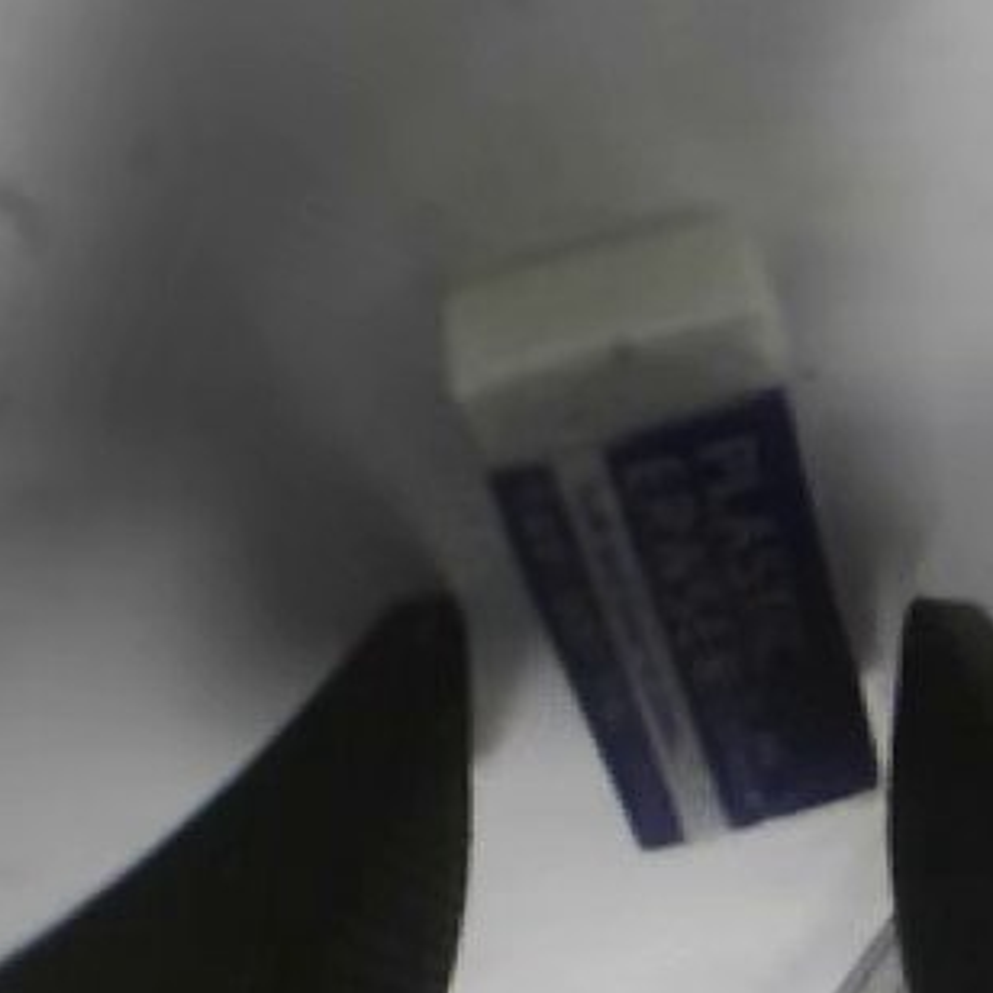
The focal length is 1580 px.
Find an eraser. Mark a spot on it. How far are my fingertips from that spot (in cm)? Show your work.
Where the fingertips would meet: pixel (677, 760), depth ≈ 12.0 cm
Eraser: pixel (617, 369), depth ≈ 9.9 cm
Ahead = object depth - fingertip depth = 9.9 - 12.0 = -2.1 cm
Right of the fingertips ≈ -0.4 cm
Down from the fingertips ≈ -3.0 cm
Distance = √(ahead² + right² + down²) = √((-2.1)² + (-0.4)² + (-3.0)²) = 3.7 cm
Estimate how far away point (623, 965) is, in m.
0.153
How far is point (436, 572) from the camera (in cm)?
11.8
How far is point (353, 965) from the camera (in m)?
0.085
